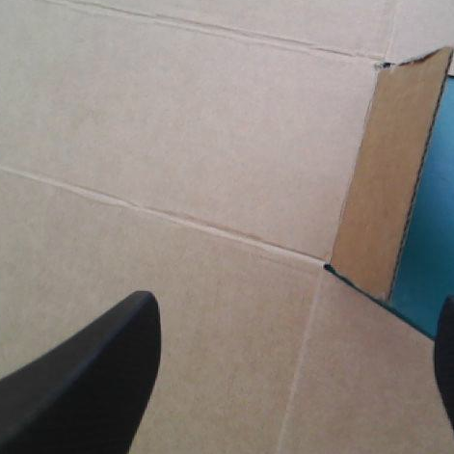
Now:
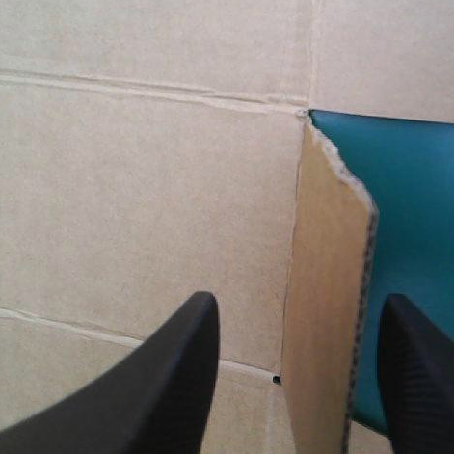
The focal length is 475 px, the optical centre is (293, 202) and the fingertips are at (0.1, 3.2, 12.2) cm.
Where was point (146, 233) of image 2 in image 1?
[245, 146]
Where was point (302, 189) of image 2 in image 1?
[373, 112]
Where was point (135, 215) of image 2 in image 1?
[239, 131]
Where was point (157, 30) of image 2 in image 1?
out of view
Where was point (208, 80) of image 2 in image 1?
[314, 36]
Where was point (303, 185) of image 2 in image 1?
[375, 109]
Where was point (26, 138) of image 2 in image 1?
[168, 66]
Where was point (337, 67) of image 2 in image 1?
[409, 35]
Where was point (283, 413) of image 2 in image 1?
[328, 294]
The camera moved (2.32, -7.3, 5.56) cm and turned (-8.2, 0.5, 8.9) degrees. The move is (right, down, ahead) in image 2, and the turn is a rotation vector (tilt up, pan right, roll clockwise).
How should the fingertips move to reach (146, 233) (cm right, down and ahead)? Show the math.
Match in image 1: (245, 146)
Lens distortion: small
Corrected for the turn = (245, 146) rotated by (8.2, -0.5, -8.9) degrees = (226, 84)
Disparity in y = 84 - 233 = -149 px
Pixels from centre = 84 - 202 = -118 px
Depth = (focal length · move down - pixels from centre · move ahead) / disparity = (475 · (-7.3) - (-118) · 5.56) / (-149) = (-3467.5 - (-656.08)) / (-149) = -2811.42 / (-149) = 18.9 cm
Right of the camera = (x - centre x) · depth / focal length = (146 - 293) · 18.9 / 475 = -5.8 cm
Down from the camera = (y - centre y) · depth / focal length = (233 - 202) · 18.9 / 475 = 1.2 cm
From the fingertips = (right, down, depth) - fingertips = (-5.8, 1.2, 18.9) - (0.1, 3.2, 12.2) = (-5.9, -2.0, 6.7) cm
Between the fingers? no
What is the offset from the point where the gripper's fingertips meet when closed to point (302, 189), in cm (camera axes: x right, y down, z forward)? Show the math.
Match in image 1: (373, 112)
Lens distortion: small
Corrected for the turn = (373, 112) rotated by (8.2, -0.5, -8.9) degrees = (351, 28)
Disparity in y = 28 - 189 = -161 px
Pixels from centre = 28 - 202 = -174 px
Depth = (focal length · move down - pixels from centre · move ahead) / disparity = (475 · (-7.3) - (-174) · 5.56) / (-161) = (-3467.5 - (-967.44)) / (-161) = -2500.06 / (-161) = 15.5 cm
Right of the camera = (x - centre x) · depth / focal length = (302 - 293) · 15.5 / 475 = 0.3 cm
Down from the camera = (y - centre y) · depth / focal length = (189 - 202) · 15.5 / 475 = -0.4 cm
From the fingertips = (right, down, depth) - fingertips = (0.3, -0.4, 15.5) - (0.1, 3.2, 12.2) = (0.2, -3.6, 3.3) cm
Between the fingers? no
